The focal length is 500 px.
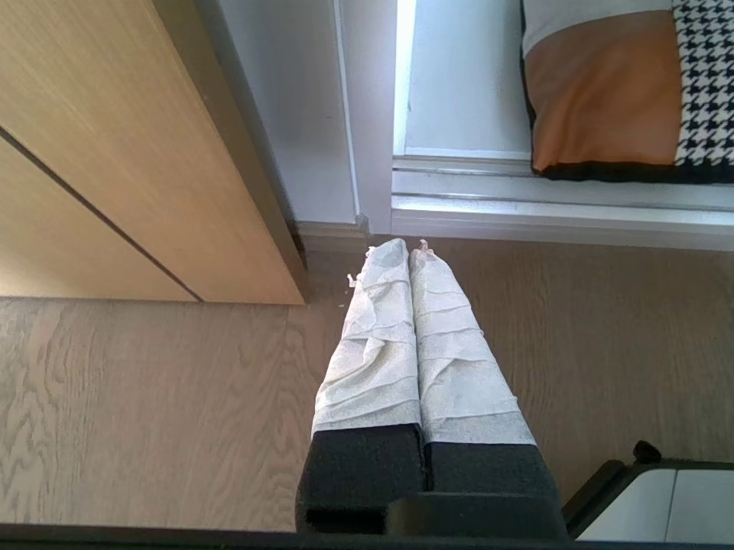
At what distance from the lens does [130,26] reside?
24.8 centimetres

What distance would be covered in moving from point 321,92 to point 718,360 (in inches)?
25.52

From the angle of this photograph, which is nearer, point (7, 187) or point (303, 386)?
point (7, 187)

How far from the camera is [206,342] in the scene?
29.06 inches

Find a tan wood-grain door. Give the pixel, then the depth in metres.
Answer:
(13,156), 0.377 metres

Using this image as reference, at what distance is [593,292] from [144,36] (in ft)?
2.219

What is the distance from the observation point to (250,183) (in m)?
0.416

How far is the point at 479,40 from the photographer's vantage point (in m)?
0.839

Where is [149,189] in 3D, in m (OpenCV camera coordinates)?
(-0.183, -0.072, 0.413)

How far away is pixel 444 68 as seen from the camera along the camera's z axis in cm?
82.2

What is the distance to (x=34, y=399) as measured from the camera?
70.8 centimetres

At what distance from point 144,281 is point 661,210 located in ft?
2.469

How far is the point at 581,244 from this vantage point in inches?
30.58

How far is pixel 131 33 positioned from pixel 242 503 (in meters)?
0.587

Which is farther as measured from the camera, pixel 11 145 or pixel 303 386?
pixel 303 386

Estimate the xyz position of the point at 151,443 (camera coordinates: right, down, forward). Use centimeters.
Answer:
(-30.2, 23.7, 68.3)

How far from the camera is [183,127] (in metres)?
0.328
